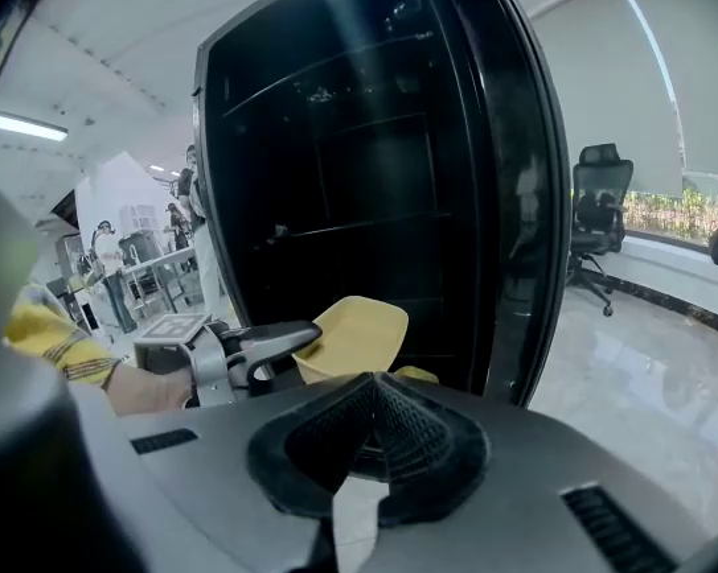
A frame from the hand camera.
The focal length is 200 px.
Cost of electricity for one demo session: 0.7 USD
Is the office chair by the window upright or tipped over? Upright
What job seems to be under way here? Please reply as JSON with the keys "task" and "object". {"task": "handling a container with hand-held grippers", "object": "yellow container"}
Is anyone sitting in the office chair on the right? No, it's empty.
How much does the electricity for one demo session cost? 0.7 USD
Work out whether the surface at (234, 230) or the fridge located at (351, 172) is the more distant one. Answer in a sentence. The fridge located at (351, 172) is more distant.
